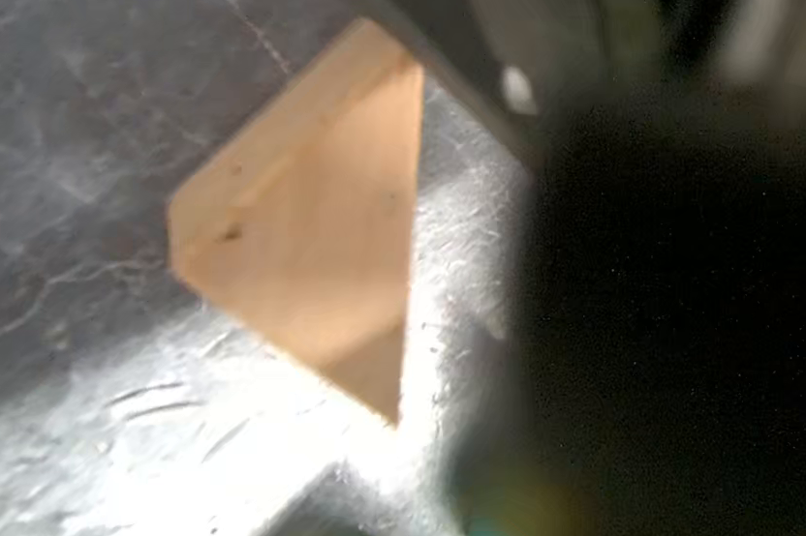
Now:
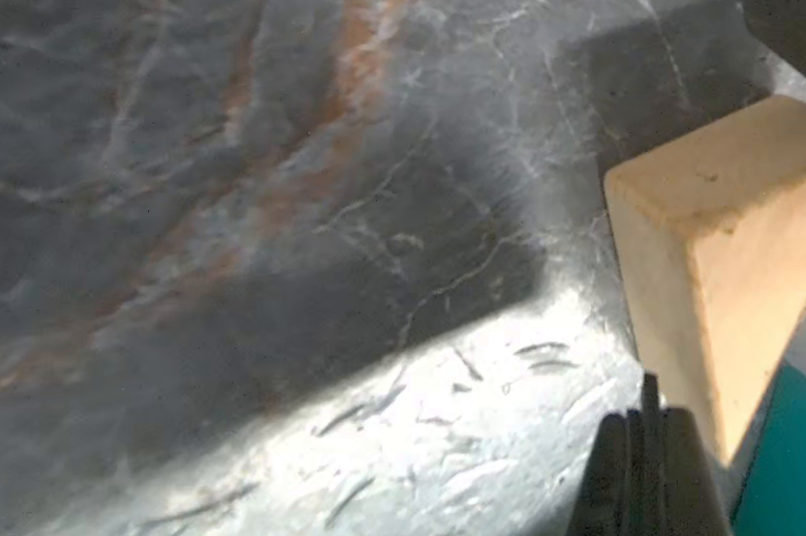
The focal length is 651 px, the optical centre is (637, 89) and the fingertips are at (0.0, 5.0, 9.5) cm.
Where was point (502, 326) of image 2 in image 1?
[75, 379]
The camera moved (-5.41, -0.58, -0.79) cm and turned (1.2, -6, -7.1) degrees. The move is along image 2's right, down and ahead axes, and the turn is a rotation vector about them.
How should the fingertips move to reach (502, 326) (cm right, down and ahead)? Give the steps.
Same point in image 1: (75, 379)
Lens distortion: small
With the camera's turn undone = (75, 379) rotated by (-1.2, 6, 7.1) degrees = (152, 308)
Parallax in x = 152 - 502 = -350 px
Pixels from centre = 152 - 637 = -485 px
Depth = (focal length · move right - pixels from centre · move ahead) / parallax = (651 · (-5.41) - (-485) · (-0.79)) / (-350) = (-3521.91 - 383.15) / (-350) = -3905.06 / (-350) = 11.2 cm
Right of the camera ≈ -2.3 cm
Down from the camera ≈ 3.8 cm
Offset = (right, down, depth) - fingertips = (-2.3, 3.8, 11.2) - (0.0, 5.0, 9.5) = (-2.3, -1.2, 1.7) cm
Between the fingers? no
